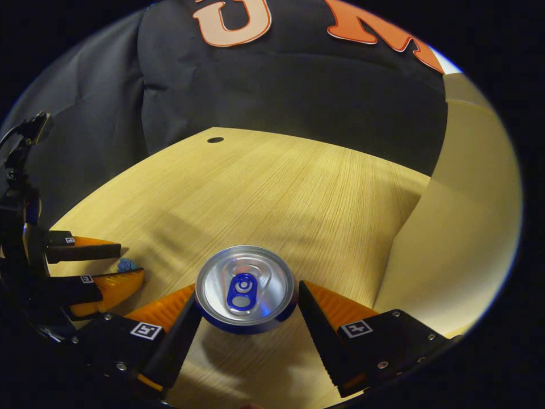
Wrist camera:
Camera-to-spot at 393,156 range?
approximately 0.516 meters
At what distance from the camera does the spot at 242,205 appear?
approximately 0.322 meters
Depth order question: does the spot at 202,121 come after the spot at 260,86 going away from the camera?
yes
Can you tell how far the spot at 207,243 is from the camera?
approximately 0.251 meters
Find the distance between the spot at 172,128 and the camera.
approximately 0.658 meters
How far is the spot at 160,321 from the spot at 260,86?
approximately 0.689 meters
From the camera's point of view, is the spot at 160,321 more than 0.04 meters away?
yes
